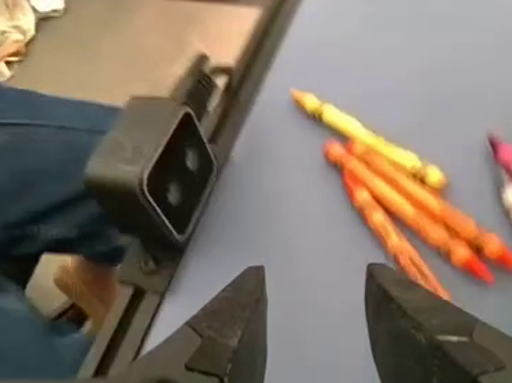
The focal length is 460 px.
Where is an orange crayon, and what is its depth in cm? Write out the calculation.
Location: (429, 229)
Opposite edges: (326, 144), (492, 281)
Size in the image = √((492 - 326)² + (281 - 144)²) = 215 px
Real size ≈ 9.5 cm
Distance from the camera = focal length · real size / size in the image = 460 · 9.5 / 215 = 20.3 cm
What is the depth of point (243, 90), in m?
0.253
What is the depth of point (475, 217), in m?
0.196
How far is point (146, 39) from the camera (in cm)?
166.6
